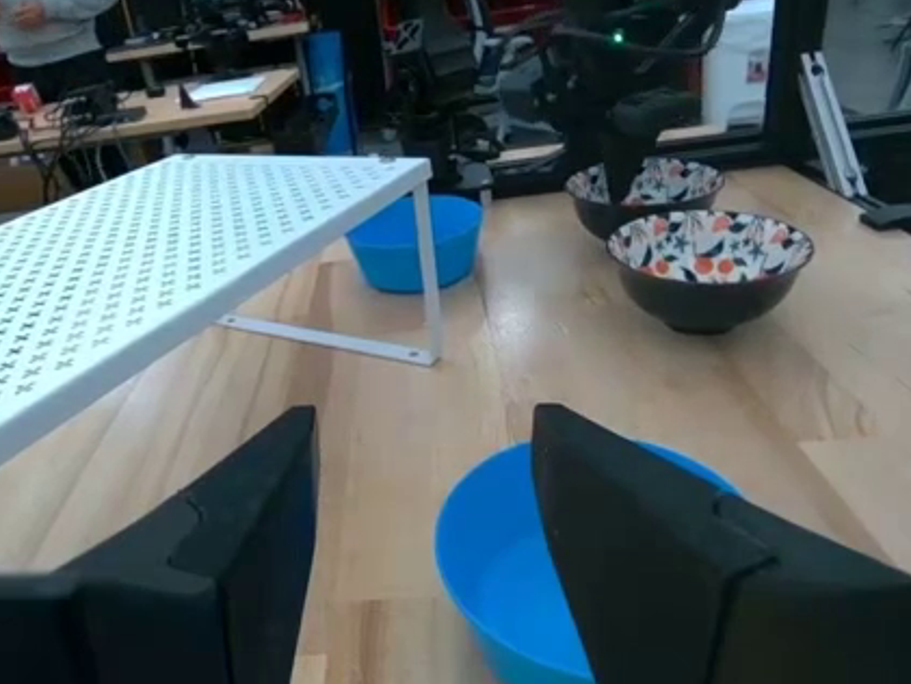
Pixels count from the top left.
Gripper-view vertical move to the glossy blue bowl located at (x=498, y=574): down
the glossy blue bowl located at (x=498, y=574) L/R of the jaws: right
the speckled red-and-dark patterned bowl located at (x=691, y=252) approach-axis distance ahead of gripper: 37cm
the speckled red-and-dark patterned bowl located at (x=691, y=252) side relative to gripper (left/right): right
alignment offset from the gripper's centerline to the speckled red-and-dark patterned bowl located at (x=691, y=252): right: 21cm, then down: 6cm
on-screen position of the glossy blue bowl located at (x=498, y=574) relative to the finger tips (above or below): below
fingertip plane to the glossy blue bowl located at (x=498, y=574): 14cm
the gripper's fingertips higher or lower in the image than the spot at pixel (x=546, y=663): higher
